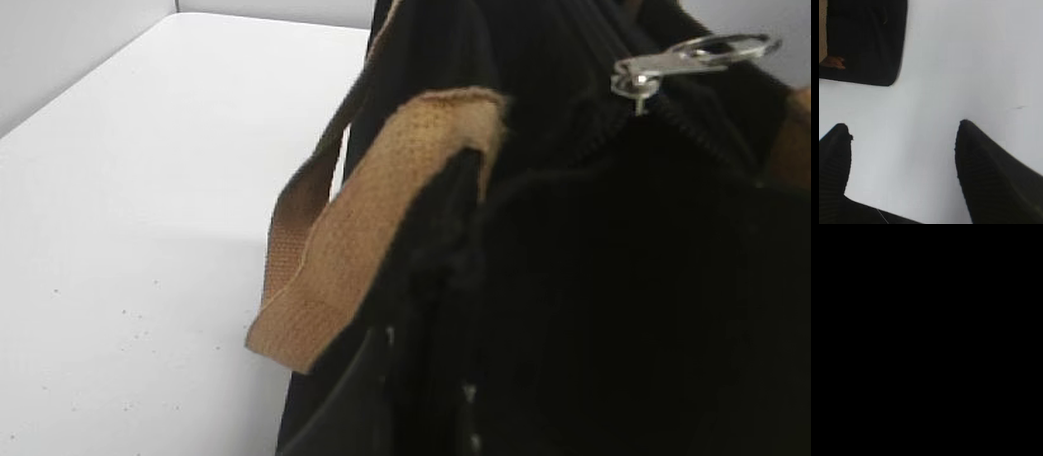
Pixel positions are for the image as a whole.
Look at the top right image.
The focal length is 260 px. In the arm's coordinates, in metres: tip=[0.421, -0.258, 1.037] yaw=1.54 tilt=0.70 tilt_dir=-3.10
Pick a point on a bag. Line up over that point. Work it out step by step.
Bag: at (869, 31)
Where the gripper would land: (912, 156)
Gap right in the picture ≈ -0.042 m
Gap up in the picture ≈ 0.128 m
Picture right, in the arm's axes = (cos(yaw), sin(yaw)) = (cos(1.54), sin(1.54)) = (0.031, 1.000)
Picture up, in the arm's axes = (-sin(yaw), cos(yaw)) = (-1.000, 0.031)
Move = gap right × picture right + gap up × picture up = -0.042 × (0.031, 1.000) + 0.128 × (-1.000, 0.031) = (-0.129, -0.038) m
New position = tip + move = (0.421, -0.258) + (-0.129, -0.038) = (0.292, -0.296) m
Distance to move = √((-0.129)² + (-0.038)²) = 0.134 m
Lined up before moving (within 0.02 m)? 0.134 ≥ 0.02, so no
